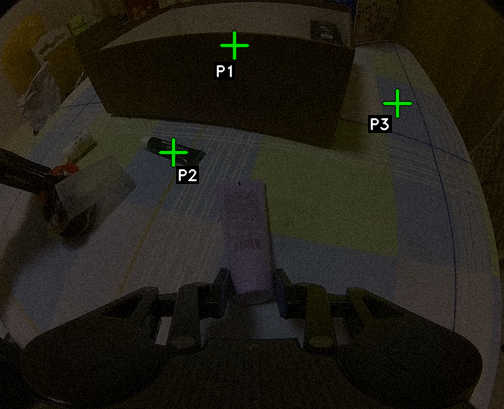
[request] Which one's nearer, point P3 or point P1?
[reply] Point P1.
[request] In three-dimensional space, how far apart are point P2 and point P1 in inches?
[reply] 5.0 inches.
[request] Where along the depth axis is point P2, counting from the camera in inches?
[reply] 9.3 inches.
